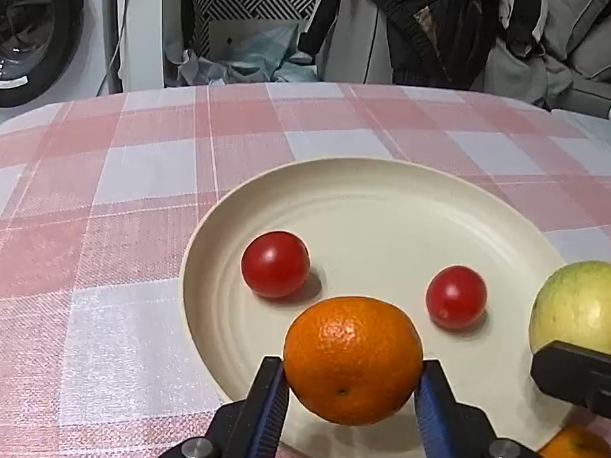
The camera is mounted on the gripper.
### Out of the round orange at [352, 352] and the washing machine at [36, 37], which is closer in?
Pretty sure it's the round orange.

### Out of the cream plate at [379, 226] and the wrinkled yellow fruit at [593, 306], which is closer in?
Pretty sure it's the wrinkled yellow fruit.

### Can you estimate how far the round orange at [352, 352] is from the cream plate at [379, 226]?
Close to 141 mm.

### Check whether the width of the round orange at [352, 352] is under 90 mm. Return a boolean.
true

